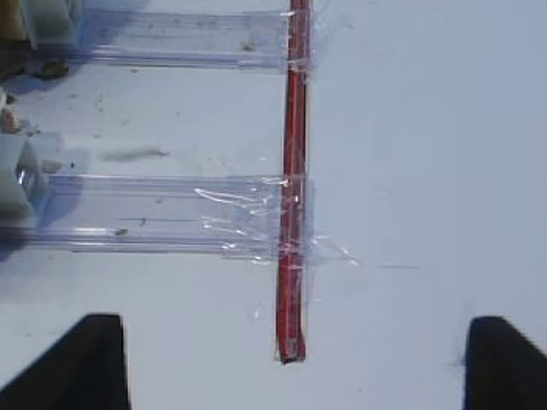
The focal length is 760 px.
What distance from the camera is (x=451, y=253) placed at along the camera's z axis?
32.5 cm

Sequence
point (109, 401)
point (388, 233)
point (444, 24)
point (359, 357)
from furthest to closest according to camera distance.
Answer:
point (444, 24), point (388, 233), point (359, 357), point (109, 401)

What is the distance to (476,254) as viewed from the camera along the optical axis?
0.32m

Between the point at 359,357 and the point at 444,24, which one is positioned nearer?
the point at 359,357

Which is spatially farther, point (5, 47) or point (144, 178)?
point (5, 47)

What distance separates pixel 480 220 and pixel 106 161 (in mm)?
172

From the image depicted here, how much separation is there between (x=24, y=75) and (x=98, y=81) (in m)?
0.04

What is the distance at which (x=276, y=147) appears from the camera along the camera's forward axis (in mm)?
358

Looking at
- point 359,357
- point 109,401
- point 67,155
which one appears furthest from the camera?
point 67,155

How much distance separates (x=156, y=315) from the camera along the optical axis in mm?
311

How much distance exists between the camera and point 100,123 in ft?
1.20

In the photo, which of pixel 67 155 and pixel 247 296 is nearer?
pixel 247 296

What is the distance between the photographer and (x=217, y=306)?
1.027 feet

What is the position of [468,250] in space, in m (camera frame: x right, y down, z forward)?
(0.084, 0.019, 0.326)

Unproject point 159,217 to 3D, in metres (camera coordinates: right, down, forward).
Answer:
(-0.050, 0.005, 0.337)

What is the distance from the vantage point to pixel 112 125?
36.5 centimetres

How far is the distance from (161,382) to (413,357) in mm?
98

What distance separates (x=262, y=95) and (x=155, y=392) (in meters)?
0.15

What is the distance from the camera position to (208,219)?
0.34 meters

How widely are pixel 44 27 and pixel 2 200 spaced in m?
0.11

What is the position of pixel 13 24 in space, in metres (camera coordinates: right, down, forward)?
(-0.117, -0.082, 0.344)

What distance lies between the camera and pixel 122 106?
37.1 cm
